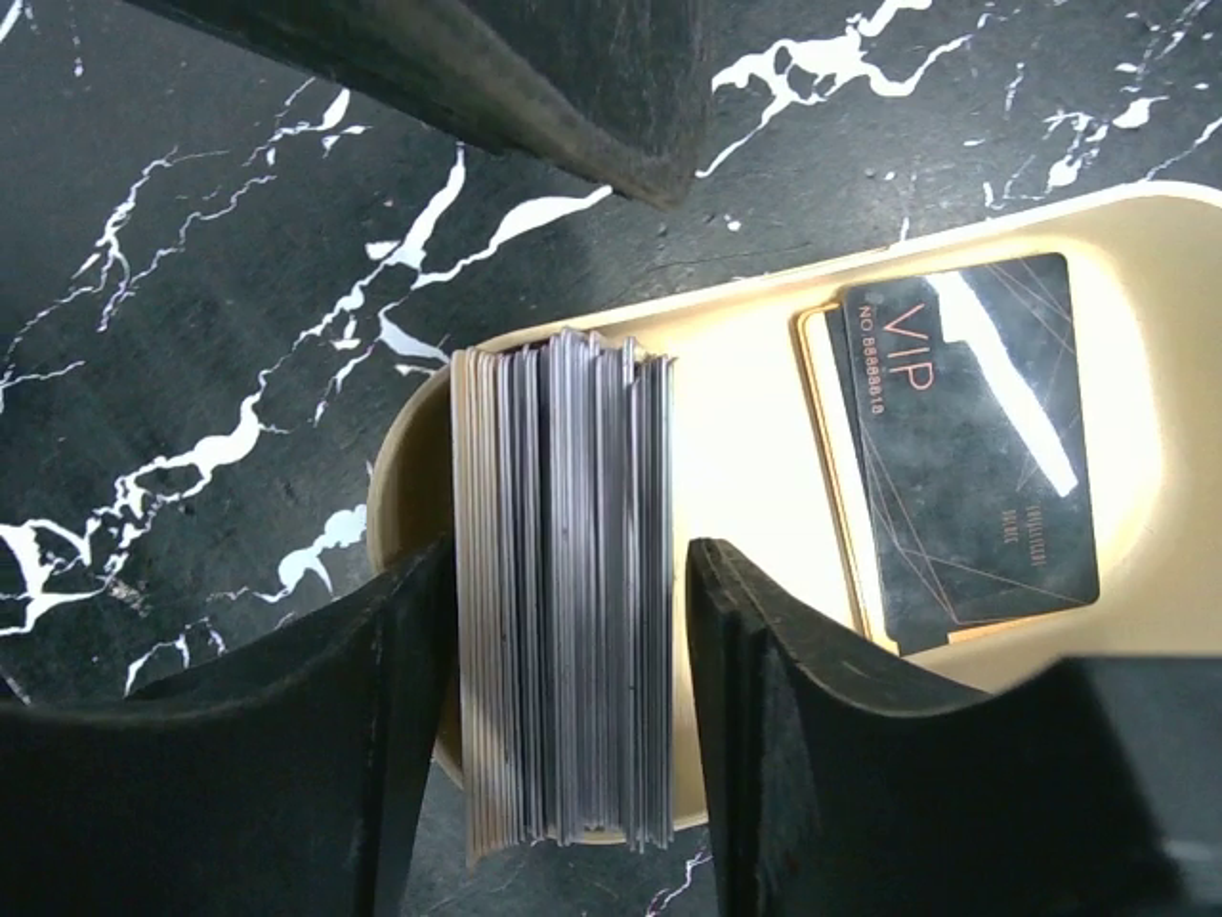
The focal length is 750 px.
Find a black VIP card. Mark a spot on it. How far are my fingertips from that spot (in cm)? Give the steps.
Where the fingertips would meet: pixel (571, 550), depth ≈ 14.9 cm
Black VIP card: pixel (957, 362), depth ≈ 17.8 cm
Forward = object depth - fingertip depth = 17.8 - 14.9 = 2.9 cm
Right of the fingertips ≈ 9.0 cm
Down from the fingertips ≈ -4.1 cm
Distance = √(forward² + right² + down²) = √(2.9² + 9.0² + (-4.1)²) = 10.3 cm
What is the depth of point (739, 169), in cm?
17.6
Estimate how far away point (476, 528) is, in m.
0.125
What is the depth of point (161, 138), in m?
0.169
